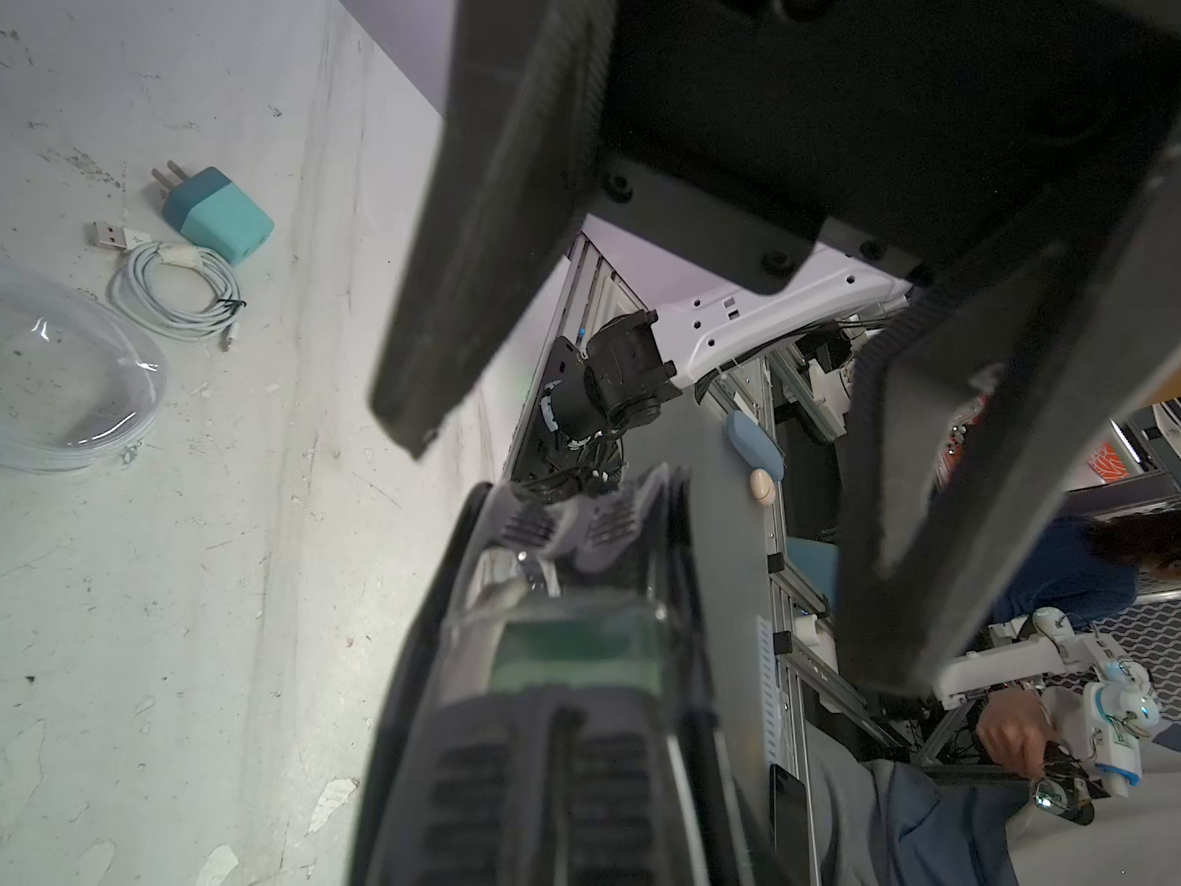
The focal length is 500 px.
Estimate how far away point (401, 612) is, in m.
0.343
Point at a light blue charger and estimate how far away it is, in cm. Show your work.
Location: (218, 214)
Opposite edges: (191, 243), (240, 190)
Size in the image = √((240 - 191)² + (243 - 190)²) = 72 px
True size ≈ 4.5 cm
Distance = focal length · true size / size in the image = 500 · 4.5 / 72 = 31.2 cm
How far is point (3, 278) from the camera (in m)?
0.252
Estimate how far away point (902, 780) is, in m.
0.855
